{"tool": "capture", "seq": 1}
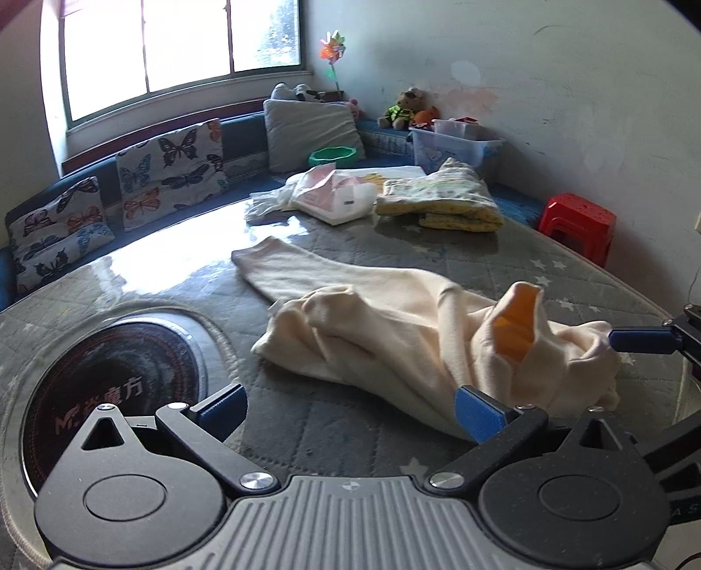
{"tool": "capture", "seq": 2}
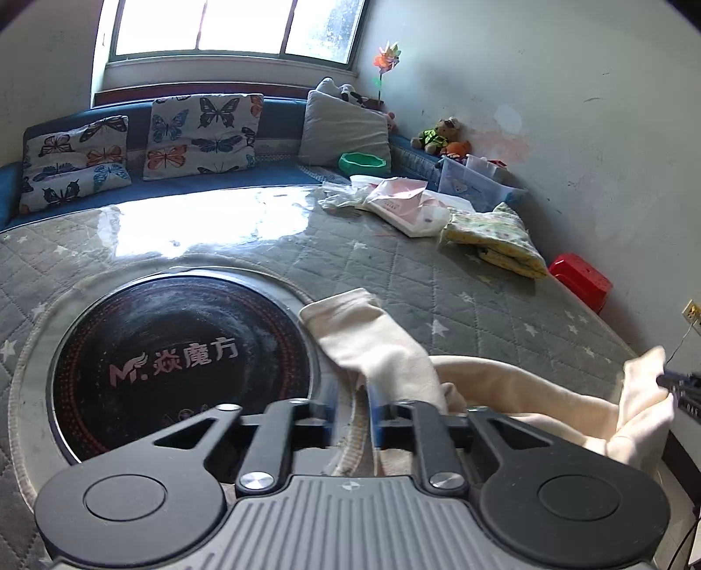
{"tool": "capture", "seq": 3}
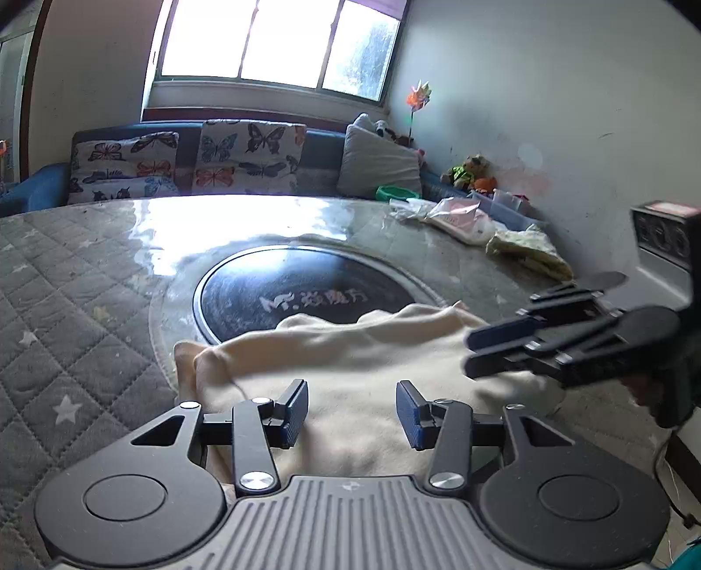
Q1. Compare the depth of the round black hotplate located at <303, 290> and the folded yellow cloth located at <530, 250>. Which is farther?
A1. The folded yellow cloth.

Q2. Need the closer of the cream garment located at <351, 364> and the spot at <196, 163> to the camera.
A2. The cream garment located at <351, 364>.

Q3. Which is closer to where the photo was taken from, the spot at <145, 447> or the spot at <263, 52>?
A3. The spot at <145, 447>.

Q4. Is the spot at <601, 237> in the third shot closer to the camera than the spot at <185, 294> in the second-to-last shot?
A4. No.

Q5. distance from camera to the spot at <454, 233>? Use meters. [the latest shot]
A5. 0.603 metres.

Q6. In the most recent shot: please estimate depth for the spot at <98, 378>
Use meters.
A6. 0.176 metres.

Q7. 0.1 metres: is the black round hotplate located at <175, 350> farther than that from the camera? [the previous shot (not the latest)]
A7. Yes.

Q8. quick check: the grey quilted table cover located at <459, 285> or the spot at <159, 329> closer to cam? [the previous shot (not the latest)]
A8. The spot at <159, 329>.

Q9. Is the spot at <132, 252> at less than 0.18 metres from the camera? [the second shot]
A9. No.

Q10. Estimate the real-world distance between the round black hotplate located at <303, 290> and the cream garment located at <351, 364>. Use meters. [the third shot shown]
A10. 0.133 metres.

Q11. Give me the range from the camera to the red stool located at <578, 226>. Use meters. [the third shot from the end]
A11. 1.011 metres.

